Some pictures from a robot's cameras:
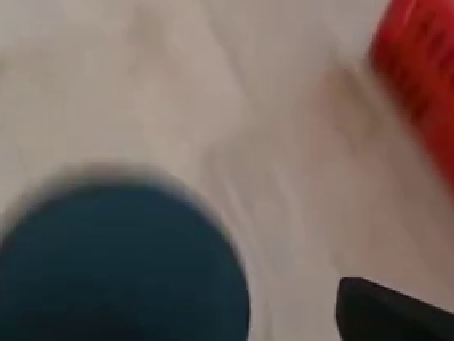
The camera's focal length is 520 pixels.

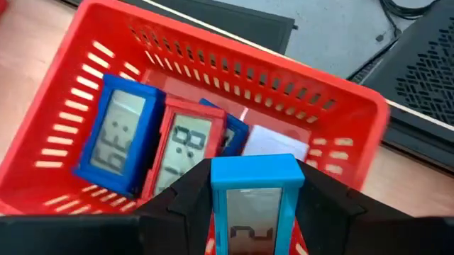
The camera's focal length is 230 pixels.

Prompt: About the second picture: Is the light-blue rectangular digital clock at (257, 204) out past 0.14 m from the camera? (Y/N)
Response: N

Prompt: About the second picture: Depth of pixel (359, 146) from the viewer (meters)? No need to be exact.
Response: Pixel (359, 146) sits about 0.10 m away.

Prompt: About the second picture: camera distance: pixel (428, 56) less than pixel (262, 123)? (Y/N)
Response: N

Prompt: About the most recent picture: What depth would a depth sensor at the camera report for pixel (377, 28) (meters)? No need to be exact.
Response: I'd say 1.01 m.

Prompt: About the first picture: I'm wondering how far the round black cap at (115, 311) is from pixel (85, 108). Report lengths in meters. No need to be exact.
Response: They're about 0.14 m apart.

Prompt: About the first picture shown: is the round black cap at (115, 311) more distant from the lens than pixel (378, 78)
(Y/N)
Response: N

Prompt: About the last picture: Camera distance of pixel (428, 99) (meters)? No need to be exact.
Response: Pixel (428, 99) sits about 0.44 m away.

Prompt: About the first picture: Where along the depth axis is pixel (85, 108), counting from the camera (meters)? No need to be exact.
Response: Close to 0.21 m.

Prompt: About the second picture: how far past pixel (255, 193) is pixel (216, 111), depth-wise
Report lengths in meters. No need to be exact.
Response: About 0.04 m.

